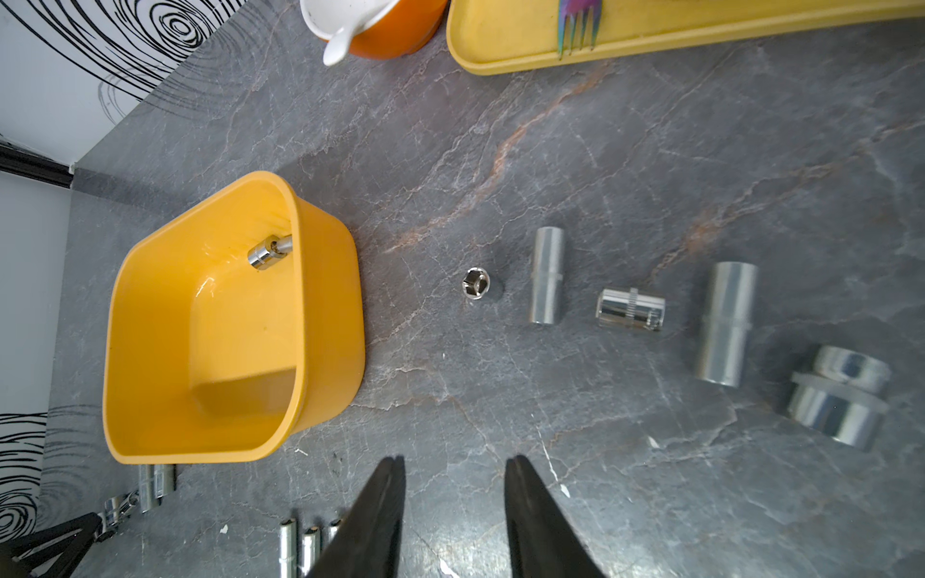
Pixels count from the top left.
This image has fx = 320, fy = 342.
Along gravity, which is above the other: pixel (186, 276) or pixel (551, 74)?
pixel (186, 276)
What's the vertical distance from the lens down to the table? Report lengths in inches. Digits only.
7.2
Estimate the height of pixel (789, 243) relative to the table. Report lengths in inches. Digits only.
0.0
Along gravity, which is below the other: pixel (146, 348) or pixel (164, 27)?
pixel (164, 27)
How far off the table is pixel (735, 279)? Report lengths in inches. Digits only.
0.6
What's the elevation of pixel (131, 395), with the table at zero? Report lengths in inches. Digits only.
2.0
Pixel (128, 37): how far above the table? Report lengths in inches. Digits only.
1.6
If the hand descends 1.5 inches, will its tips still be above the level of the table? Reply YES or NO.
YES
